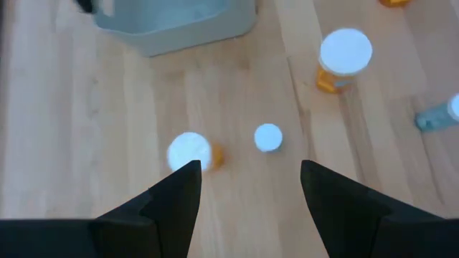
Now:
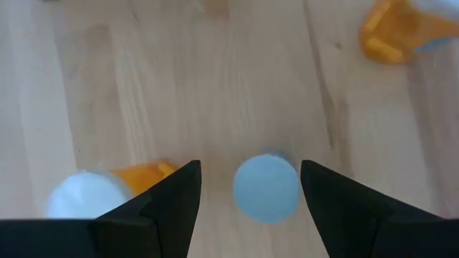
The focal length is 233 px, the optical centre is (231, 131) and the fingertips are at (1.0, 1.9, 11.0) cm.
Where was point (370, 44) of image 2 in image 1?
[319, 84]
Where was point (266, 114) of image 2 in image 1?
[268, 119]
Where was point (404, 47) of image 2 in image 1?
[335, 85]
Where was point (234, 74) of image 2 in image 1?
[251, 98]
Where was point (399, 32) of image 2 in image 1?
[331, 79]
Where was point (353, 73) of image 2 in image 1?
[313, 98]
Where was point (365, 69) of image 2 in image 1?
[318, 96]
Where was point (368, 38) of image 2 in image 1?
[318, 81]
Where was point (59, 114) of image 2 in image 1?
[150, 119]
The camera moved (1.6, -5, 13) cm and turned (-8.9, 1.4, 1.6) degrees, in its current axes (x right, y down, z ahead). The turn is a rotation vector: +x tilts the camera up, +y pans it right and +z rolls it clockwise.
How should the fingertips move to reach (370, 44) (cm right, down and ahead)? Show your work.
In image 1: (319, 84)
Lens distortion: small
Without the rotation = (319, 84) rotated by (8.9, -1.4, -1.6) degrees = (314, 43)
Parallax in x = 314 - 370 = -56 px
Pixels from centre = 314 - 231 = 83 px
Depth = (focal length * move right - pixels from centre * move ahead) / parallax = (233 * 1.6 - 83 * 13) / (-56) = (372.8 - 1079) / (-56) = -706.2 / (-56) = 12.6 cm
Right of the camera = (x - centre x) * depth / focal length = (370 - 231) * 12.6 / 233 = 7.5 cm
Down from the camera = (y - centre y) * depth / focal length = (44 - 131) * 12.6 / 233 = -4.7 cm
Offset = (right, down, depth) - fingertips = (7.5, -4.7, 12.6) - (1.0, 1.9, 11.0) = (6.5, -6.6, 1.6) cm
Would the fingertips close on that exact spot? no
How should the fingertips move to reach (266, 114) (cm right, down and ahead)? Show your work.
In image 1: (268, 119)
Lens distortion: small
Without the rotation = (268, 119) rotated by (8.9, -1.4, -1.6) degrees = (262, 81)
Parallax in y = 81 - 114 = -33 px
Pixels from centre = 81 - 131 = -50 px
Depth = (focal length * move down - pixels from centre * move ahead) / parallax = (233 * (-5) - (-50) * 13) / (-33) = (-1165 - (-650)) / (-33) = -515 / (-33) = 15.6 cm
Right of the camera = (x - centre x) * depth / focal length = (266 - 231) * 15.6 / 233 = 2.3 cm
Down from the camera = (y - centre y) * depth / focal length = (114 - 131) * 15.6 / 233 = -1.1 cm
Offset = (right, down, depth) - fingertips = (2.3, -1.1, 15.6) - (1.0, 1.9, 11.0) = (1.3, -3.0, 4.6) cm
Would the fingertips close on that exact spot? no
